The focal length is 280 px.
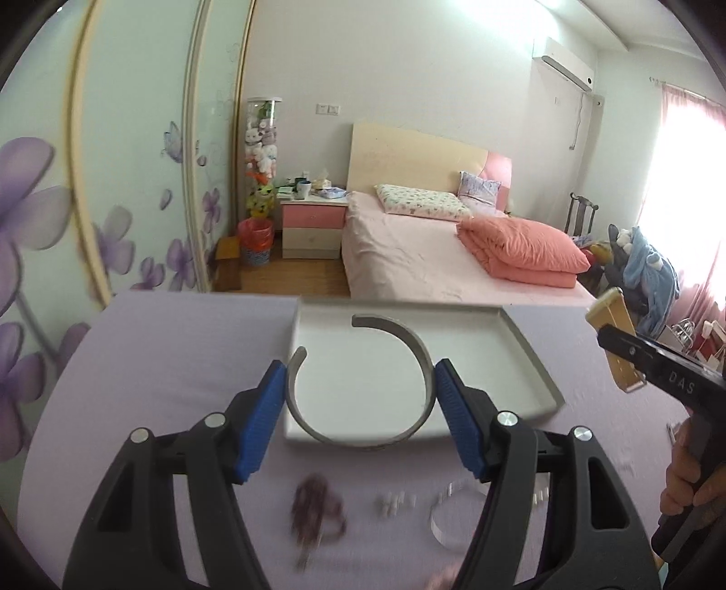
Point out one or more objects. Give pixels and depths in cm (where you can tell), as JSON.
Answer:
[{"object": "cream watch", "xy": [613, 318]}, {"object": "white tray", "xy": [522, 354], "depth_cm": 35.8}, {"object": "dark beaded strand", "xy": [318, 508]}, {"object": "silver open bangle", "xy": [363, 381]}]

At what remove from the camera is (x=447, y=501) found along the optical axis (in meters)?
0.197

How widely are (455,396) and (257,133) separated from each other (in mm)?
2022

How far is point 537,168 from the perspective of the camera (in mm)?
2218

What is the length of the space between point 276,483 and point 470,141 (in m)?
2.579

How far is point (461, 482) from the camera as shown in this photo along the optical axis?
8.43 inches

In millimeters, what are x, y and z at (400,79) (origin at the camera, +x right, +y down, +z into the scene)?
(303, -1684, 1664)

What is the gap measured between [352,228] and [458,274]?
2.369ft

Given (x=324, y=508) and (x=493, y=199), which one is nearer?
(x=324, y=508)

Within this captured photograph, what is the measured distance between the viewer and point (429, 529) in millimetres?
173

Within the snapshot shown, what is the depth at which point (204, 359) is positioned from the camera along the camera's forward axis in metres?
0.297

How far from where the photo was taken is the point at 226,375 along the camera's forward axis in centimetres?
28.5

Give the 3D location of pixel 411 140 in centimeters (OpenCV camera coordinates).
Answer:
(38.8, -121.8, 192.2)

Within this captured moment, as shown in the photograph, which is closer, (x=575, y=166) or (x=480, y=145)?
(x=480, y=145)

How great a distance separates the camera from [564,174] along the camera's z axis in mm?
2274

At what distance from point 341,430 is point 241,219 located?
7.188 ft

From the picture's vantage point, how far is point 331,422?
25.9 centimetres

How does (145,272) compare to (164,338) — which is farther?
(145,272)
